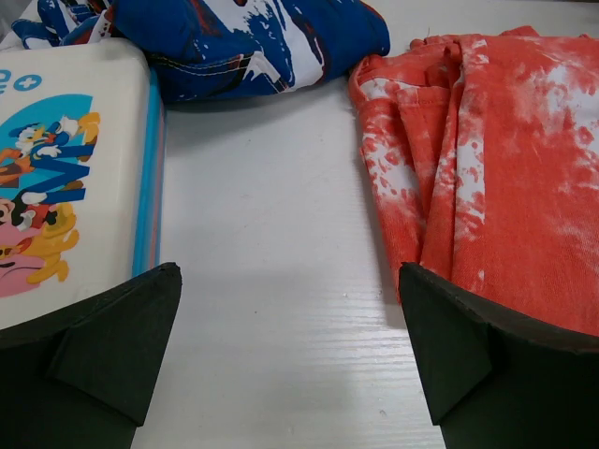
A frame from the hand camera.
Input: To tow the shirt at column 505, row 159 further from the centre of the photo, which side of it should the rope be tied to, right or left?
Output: right
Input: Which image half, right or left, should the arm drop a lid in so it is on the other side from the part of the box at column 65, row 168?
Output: right
